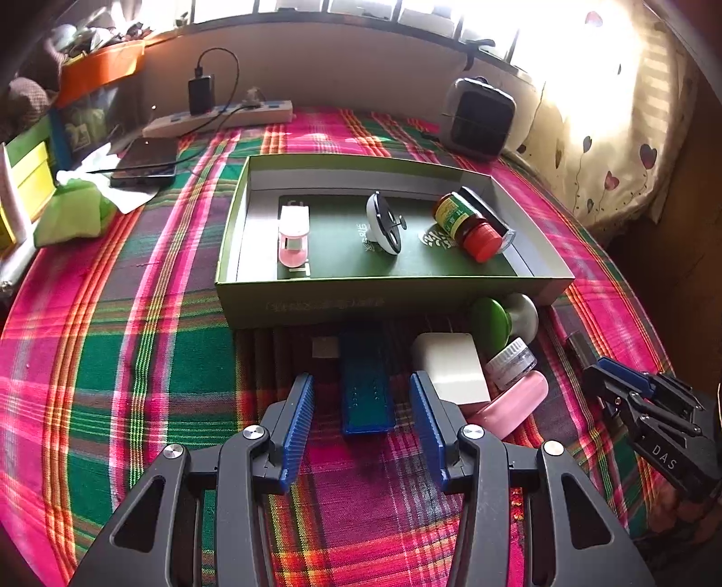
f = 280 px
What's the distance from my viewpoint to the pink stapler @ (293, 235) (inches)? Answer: It's 5.8 in away.
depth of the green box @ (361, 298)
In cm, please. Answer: About 13.3 cm from the camera.
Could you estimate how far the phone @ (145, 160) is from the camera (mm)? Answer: Roughly 206 mm from the viewpoint.
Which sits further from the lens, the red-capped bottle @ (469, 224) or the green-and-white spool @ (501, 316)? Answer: The more distant is the red-capped bottle.
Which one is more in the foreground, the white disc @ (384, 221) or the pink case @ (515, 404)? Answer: It looks like the pink case is nearer.
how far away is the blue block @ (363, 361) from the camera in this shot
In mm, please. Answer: It's roughly 126 mm from the lens.
